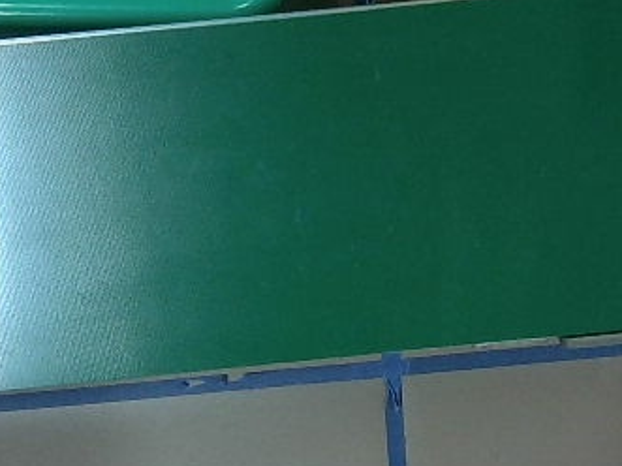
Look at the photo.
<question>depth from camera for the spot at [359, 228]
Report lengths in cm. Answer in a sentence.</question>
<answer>Along the camera's viewing axis, the spot at [359, 228] is 36.6 centimetres out.</answer>
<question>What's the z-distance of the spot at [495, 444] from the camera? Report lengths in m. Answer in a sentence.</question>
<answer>The spot at [495, 444] sits 0.478 metres from the camera.</answer>
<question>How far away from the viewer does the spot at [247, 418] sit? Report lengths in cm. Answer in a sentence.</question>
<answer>The camera is separated from the spot at [247, 418] by 47.4 centimetres.</answer>
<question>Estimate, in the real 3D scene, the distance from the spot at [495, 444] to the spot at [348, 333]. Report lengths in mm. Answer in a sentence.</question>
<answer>From the spot at [495, 444] to the spot at [348, 333] it is 148 millimetres.</answer>
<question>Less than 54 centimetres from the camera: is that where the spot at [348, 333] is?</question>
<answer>yes</answer>
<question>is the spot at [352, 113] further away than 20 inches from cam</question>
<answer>no</answer>
